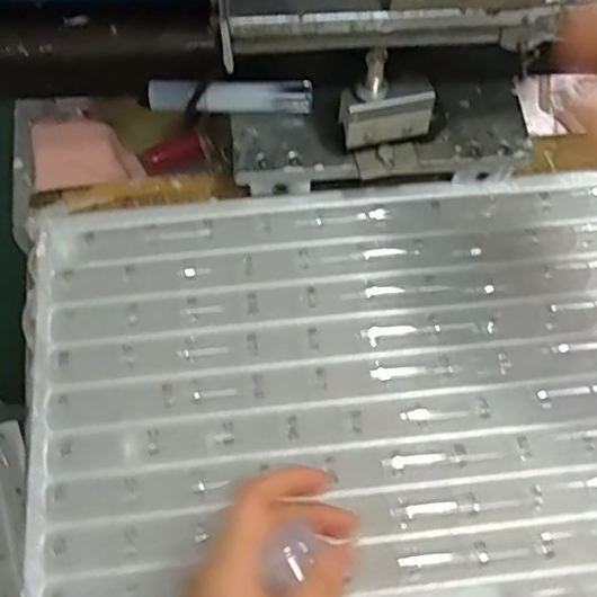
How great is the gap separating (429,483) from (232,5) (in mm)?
280

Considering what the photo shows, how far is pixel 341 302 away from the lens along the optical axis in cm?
40.4

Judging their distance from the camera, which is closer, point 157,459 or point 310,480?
point 310,480

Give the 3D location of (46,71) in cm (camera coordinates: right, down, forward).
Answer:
(-16.0, -14.4, 40.6)

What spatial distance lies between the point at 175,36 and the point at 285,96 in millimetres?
79

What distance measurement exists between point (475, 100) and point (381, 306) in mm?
161

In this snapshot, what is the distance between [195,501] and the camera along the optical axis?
35.3cm

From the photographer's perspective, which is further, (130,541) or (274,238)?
(274,238)

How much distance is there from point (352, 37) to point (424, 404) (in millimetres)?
211

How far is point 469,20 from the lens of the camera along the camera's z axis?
12.93 inches

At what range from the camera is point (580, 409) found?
383 millimetres

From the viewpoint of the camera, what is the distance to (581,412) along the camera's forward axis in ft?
1.255

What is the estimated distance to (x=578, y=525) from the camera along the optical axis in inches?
14.00

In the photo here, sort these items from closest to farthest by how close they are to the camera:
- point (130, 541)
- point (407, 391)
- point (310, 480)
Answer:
1. point (310, 480)
2. point (130, 541)
3. point (407, 391)

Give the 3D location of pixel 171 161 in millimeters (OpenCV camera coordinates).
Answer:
(-102, -111, 516)

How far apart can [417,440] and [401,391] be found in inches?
1.20

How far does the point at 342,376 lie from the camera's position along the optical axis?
0.384 metres

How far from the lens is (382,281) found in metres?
0.409

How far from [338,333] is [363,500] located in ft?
0.329

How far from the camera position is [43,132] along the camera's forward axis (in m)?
0.514

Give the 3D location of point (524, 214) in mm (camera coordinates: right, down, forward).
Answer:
(151, -56, 426)

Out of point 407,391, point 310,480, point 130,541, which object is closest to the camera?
point 310,480
